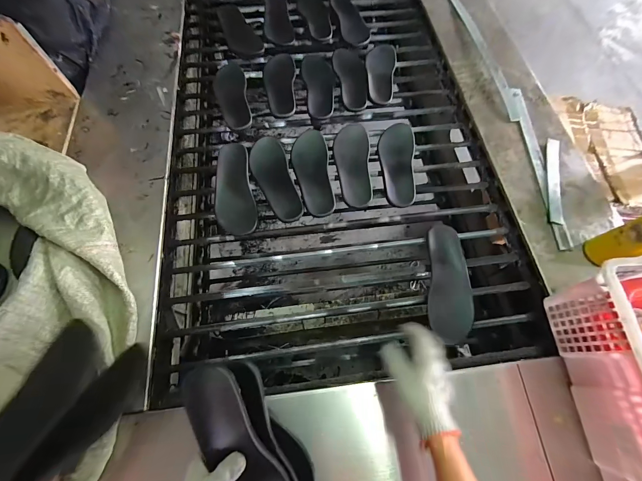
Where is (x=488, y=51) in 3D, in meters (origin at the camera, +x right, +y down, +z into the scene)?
(0.503, -0.569, 0.865)

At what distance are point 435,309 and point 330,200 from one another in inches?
12.80

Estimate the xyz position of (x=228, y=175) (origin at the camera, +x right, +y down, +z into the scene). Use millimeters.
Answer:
(-222, -157, 689)

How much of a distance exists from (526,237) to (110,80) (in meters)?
1.119

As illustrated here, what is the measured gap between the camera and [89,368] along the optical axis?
1.355 feet

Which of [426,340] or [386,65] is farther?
[386,65]

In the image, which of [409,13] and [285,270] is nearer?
[409,13]

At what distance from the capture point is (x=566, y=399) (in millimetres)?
511

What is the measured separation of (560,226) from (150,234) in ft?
2.969

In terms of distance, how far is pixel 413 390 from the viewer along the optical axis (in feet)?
1.315

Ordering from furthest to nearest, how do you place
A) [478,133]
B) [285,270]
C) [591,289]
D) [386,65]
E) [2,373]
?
1. [285,270]
2. [386,65]
3. [478,133]
4. [591,289]
5. [2,373]

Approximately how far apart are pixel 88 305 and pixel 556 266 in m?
0.915

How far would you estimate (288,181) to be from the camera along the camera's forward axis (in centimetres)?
69.1

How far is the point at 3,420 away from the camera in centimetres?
35.9

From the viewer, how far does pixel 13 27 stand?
23.76 inches

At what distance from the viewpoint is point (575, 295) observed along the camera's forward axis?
0.514 metres

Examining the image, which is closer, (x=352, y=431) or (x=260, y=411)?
(x=260, y=411)

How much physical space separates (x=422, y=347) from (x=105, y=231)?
1.979ft

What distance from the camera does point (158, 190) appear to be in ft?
2.136

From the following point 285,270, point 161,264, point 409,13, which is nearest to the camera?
point 161,264

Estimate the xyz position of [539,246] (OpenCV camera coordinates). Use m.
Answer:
(0.474, 0.012, 0.624)

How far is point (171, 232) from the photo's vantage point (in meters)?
0.680

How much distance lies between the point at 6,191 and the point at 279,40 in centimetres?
80.0
